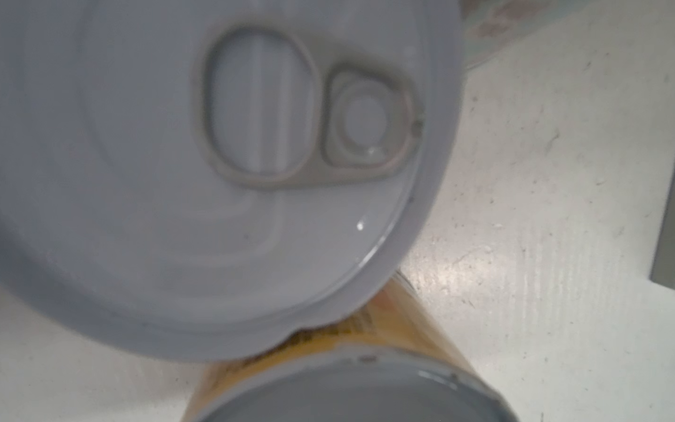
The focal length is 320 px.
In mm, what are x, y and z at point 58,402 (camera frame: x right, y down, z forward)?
(-107, 68, 111)

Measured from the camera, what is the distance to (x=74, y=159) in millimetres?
46

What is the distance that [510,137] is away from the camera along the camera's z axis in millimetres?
116

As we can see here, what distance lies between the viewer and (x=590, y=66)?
11.5 centimetres

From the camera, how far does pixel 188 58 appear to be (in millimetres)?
46

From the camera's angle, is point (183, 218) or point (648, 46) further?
point (648, 46)

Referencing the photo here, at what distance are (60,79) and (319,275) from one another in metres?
0.044

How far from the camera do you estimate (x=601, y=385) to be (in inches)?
5.39

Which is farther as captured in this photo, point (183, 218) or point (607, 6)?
point (607, 6)

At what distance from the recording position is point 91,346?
11.0 cm

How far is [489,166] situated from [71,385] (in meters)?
0.174

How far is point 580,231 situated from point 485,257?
0.039 m

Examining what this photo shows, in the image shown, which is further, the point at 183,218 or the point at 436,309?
the point at 436,309

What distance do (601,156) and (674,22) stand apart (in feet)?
0.144

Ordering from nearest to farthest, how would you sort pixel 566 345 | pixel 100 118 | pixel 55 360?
pixel 100 118 → pixel 55 360 → pixel 566 345

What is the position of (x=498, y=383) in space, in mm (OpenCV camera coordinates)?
(71, 71, 131)

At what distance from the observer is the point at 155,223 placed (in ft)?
0.158

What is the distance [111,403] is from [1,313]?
47 mm

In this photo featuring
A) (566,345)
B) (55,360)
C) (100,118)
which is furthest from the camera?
(566,345)

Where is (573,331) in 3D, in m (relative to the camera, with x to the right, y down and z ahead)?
(0.102, 0.049, 0.131)

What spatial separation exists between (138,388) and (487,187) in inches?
5.93

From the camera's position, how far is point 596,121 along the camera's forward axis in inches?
4.67

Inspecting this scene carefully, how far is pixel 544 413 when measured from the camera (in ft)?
0.445
